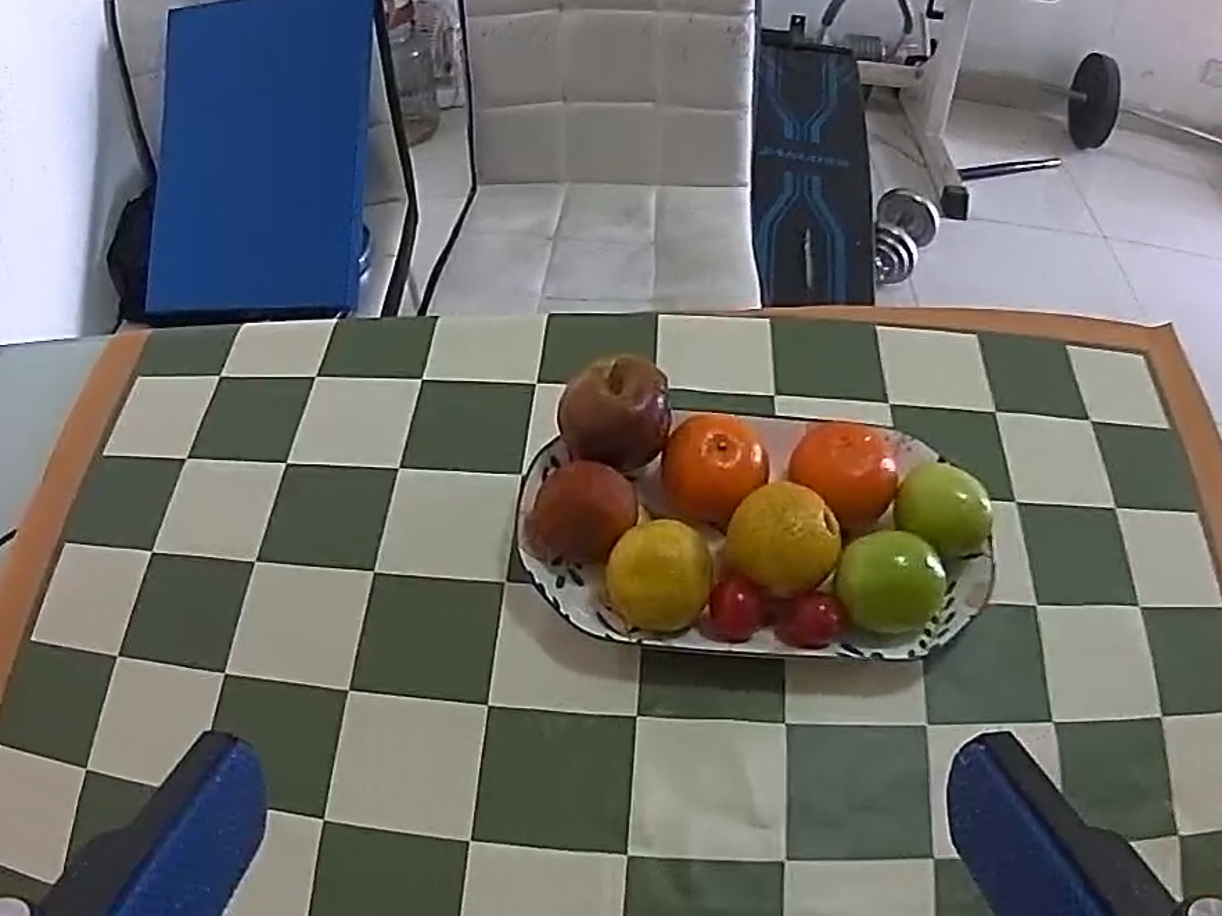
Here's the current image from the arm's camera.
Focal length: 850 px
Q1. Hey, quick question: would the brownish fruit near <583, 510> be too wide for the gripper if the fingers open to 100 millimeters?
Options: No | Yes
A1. No

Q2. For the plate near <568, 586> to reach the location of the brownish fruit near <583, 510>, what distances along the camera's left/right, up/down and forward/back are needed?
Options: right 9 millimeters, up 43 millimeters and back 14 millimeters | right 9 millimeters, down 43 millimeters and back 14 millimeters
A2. right 9 millimeters, up 43 millimeters and back 14 millimeters

